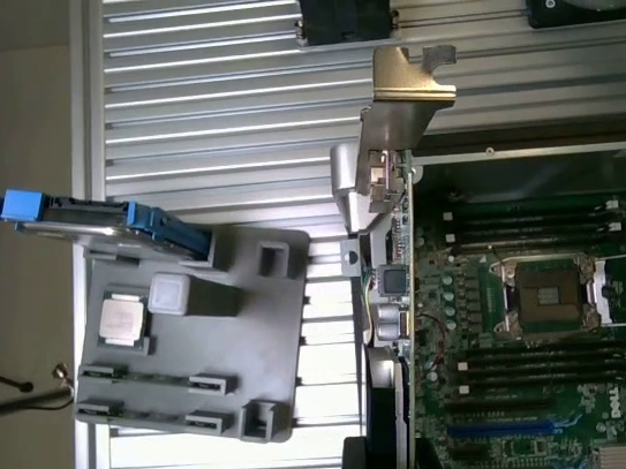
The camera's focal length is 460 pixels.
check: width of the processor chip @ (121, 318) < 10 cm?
yep
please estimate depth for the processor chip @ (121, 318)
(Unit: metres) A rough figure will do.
0.44 m
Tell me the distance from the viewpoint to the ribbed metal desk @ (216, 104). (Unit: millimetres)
474 mm
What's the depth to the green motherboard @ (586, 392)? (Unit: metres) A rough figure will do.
0.41 m
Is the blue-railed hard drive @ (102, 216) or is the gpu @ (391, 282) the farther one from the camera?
the blue-railed hard drive
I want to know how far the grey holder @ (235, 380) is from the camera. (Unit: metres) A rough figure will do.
0.44 m
